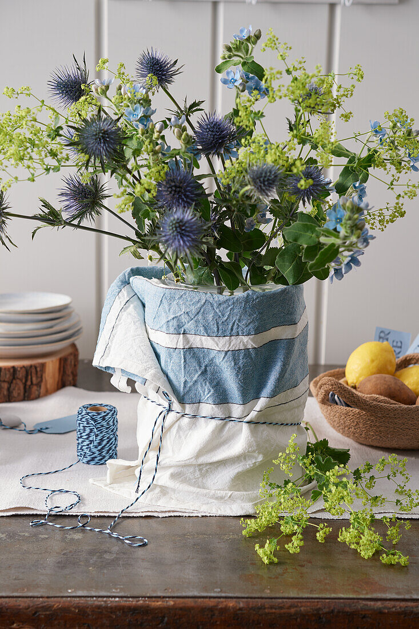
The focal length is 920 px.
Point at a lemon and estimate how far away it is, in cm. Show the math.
Location: (370, 362)
Opposite edges: (344, 374), (392, 350)
Apparent span = √((392 - 344)² + (374 - 350)²) = 54 px
Actual span ≈ 7.7 cm
Depth = focal length · actual span / apparent span = 920 · 7.7 / 54 = 131.2 cm
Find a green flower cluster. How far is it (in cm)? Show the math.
Location: (333, 501)
Opposite edges: (256, 505), (418, 504)
Apparent span = √((418 - 256)² + (505 - 504)²) = 162 px
Actual span ≈ 18.4 cm
Depth = focal length · actual span / apparent span = 920 · 18.4 / 162 = 104.5 cm
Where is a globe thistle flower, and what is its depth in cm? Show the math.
Location: (99, 139)
Opposite edges: (80, 125), (121, 158)
Apparent span = √((121 - 80)² + (158 - 125)²) = 53 px
Actual span ≈ 5.6 cm
Depth = focal length · actual span / apparent span = 920 · 5.6 / 53 = 97.2 cm
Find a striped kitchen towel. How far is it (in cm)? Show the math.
Location: (205, 388)
Opposite edges: (195, 290), (214, 513)
Apparent span = √((214 - 195)² + (513 - 290)²) = 224 px
Actual span ≈ 26.6 cm
Depth = focal length · actual span / apparent span = 920 · 26.6 / 224 = 109.2 cm
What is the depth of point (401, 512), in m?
1.094
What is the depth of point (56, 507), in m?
1.099
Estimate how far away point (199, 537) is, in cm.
104.0
